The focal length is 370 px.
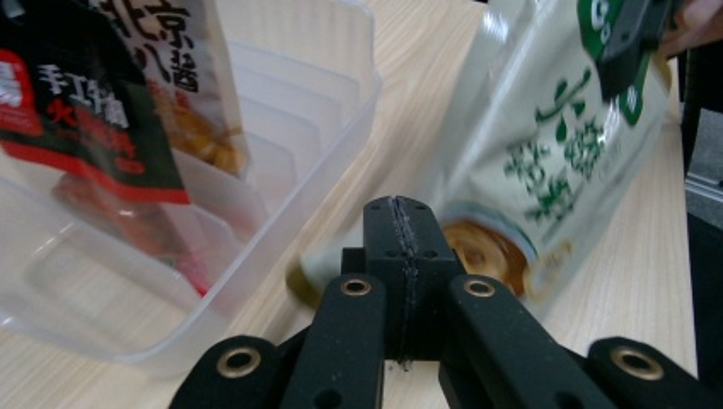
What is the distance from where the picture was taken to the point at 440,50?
1.264 ft

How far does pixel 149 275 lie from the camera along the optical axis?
0.663ft

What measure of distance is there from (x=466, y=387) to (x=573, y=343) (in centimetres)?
16.2

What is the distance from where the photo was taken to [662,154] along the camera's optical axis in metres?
0.293

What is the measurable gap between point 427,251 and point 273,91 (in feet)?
0.858

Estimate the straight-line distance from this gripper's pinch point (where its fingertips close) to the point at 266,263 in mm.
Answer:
112

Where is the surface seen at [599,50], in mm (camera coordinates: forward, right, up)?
(144, 93, 61)

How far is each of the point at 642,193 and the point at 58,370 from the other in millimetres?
373

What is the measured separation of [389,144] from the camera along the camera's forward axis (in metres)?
0.291

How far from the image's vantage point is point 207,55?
144mm

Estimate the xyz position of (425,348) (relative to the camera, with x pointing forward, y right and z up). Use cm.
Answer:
(8.1, 1.4, -3.1)

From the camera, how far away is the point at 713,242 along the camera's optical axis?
11.92 inches

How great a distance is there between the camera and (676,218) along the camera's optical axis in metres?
0.252

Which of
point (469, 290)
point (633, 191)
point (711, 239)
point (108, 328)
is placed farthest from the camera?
point (711, 239)

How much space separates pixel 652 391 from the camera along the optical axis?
2.04 inches

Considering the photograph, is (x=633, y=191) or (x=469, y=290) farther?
(x=633, y=191)

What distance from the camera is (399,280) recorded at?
79 mm

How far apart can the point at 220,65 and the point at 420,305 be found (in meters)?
0.126

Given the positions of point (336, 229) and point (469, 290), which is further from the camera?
point (336, 229)

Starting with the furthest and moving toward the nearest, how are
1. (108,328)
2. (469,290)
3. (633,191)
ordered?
(633,191) > (108,328) > (469,290)

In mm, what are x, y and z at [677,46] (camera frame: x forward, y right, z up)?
(187, 160, 80)

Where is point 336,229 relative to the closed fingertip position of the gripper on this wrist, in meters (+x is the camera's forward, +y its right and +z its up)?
(0.125, -0.026, -0.008)

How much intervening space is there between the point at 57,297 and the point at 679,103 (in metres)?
0.505

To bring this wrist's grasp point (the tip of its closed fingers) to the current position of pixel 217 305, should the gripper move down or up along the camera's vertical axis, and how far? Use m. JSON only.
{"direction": "down", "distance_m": 0.038}

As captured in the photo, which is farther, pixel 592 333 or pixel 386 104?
pixel 386 104

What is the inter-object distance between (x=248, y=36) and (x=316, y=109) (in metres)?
0.081

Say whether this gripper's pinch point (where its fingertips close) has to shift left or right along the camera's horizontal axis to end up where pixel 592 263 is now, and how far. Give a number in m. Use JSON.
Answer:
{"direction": "right", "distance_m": 0.133}
